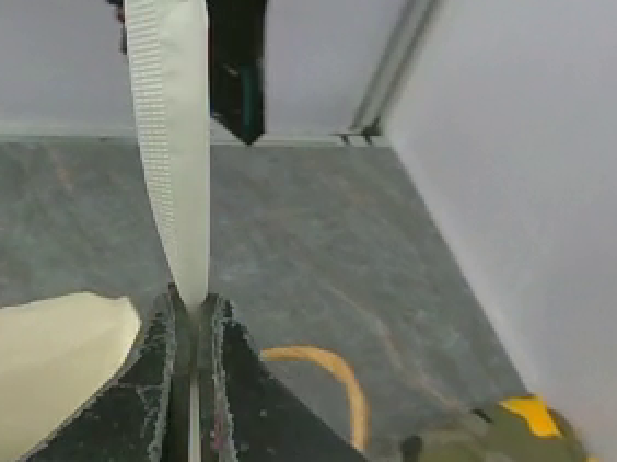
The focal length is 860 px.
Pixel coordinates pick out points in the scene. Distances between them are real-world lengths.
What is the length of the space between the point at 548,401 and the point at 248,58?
0.514 meters

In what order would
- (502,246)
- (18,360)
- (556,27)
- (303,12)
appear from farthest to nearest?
(303,12) → (502,246) → (556,27) → (18,360)

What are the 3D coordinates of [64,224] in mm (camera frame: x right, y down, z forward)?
(-220, -6, 752)

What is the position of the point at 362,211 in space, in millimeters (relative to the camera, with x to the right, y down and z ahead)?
(53, -21, 892)

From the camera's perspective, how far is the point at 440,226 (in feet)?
3.019

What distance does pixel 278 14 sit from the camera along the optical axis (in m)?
0.895

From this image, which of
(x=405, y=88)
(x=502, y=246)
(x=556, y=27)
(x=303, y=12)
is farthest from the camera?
(x=405, y=88)

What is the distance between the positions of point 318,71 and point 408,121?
116 millimetres

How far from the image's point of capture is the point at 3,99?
2.821ft

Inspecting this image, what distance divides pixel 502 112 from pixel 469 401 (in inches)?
10.79

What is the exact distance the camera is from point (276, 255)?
2.657 ft

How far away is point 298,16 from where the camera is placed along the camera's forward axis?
90.4cm

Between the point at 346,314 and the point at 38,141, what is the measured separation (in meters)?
0.342

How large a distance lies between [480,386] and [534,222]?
0.155 meters

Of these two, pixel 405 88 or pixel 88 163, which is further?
pixel 405 88

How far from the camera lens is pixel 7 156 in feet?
2.589

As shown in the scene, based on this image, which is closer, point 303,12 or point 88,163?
point 88,163

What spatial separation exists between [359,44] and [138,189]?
313 millimetres

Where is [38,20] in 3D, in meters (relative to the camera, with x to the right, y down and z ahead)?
(-0.264, -0.206, 0.807)

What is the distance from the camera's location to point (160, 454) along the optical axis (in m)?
0.085

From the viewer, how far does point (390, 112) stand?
1016 mm

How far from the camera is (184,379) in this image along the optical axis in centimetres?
10.9
